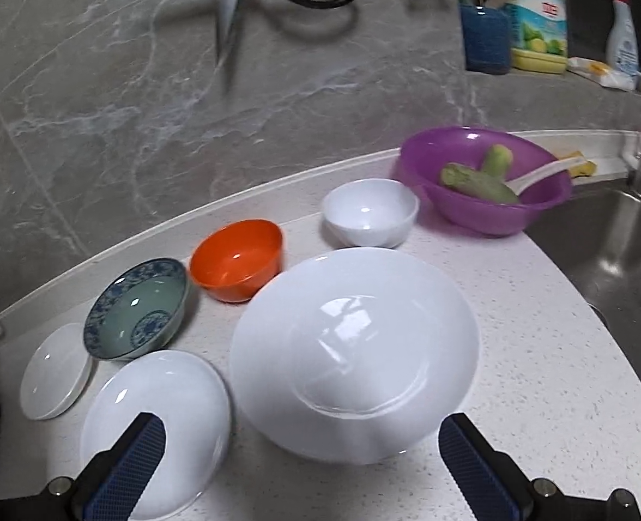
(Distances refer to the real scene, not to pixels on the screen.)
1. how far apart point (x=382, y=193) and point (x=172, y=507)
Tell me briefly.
I get 41.0 centimeters.
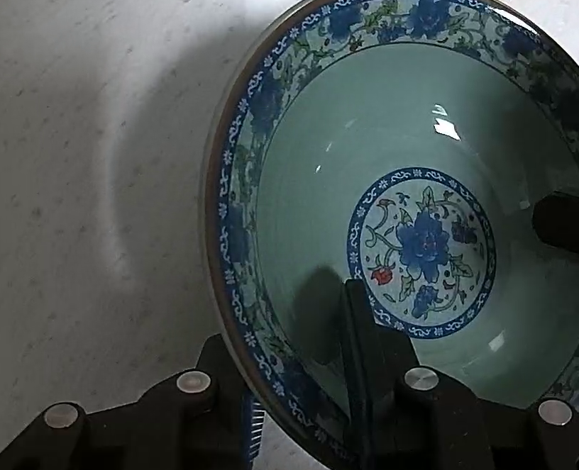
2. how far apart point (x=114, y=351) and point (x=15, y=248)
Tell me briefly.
I get 5.5 centimeters.
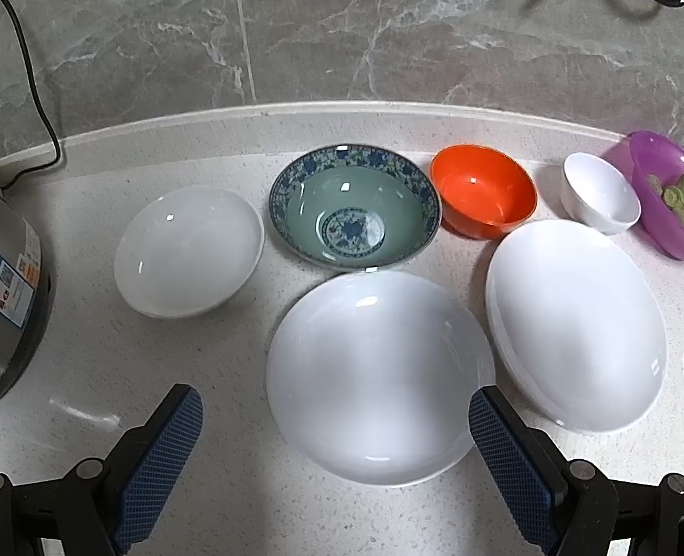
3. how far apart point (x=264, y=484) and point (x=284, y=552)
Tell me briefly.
I get 5.4 centimeters.
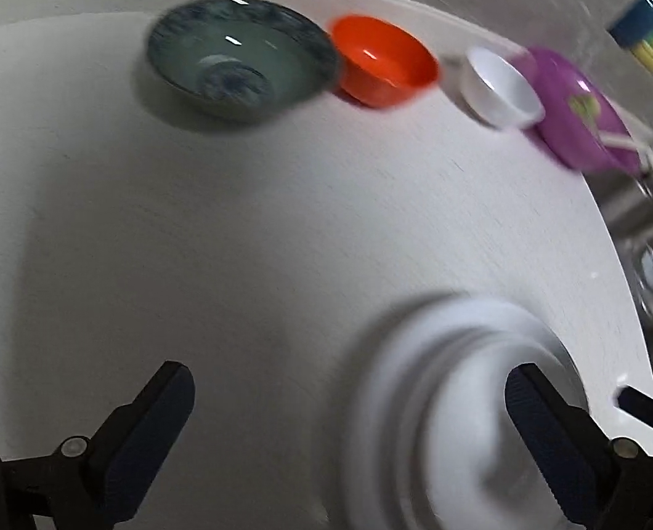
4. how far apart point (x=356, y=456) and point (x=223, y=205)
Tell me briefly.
I get 17.9 centimeters.
